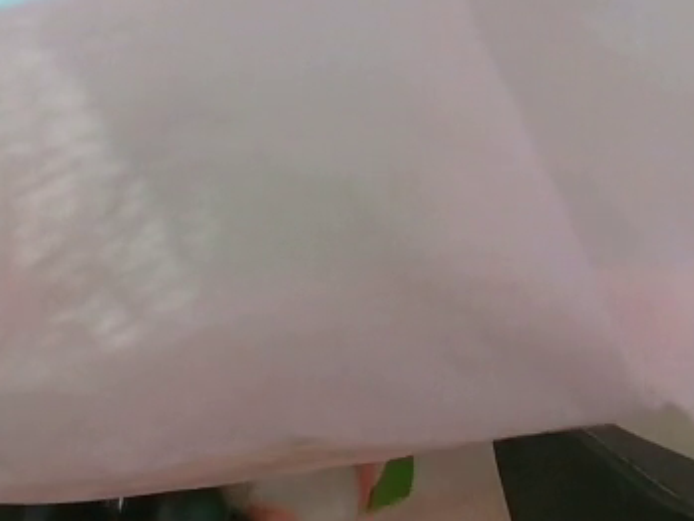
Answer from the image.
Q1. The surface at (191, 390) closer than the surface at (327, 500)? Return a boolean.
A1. True

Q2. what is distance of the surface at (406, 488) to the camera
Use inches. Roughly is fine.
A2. 7 inches.

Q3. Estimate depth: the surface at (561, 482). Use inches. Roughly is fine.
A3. 5 inches.

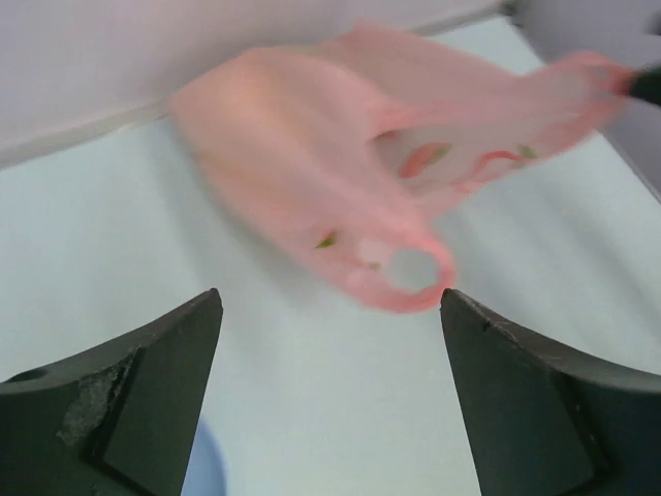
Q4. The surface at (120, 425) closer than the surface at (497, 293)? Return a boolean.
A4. True

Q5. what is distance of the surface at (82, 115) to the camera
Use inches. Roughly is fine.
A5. 19 inches.

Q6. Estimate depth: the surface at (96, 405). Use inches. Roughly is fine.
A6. 3 inches.

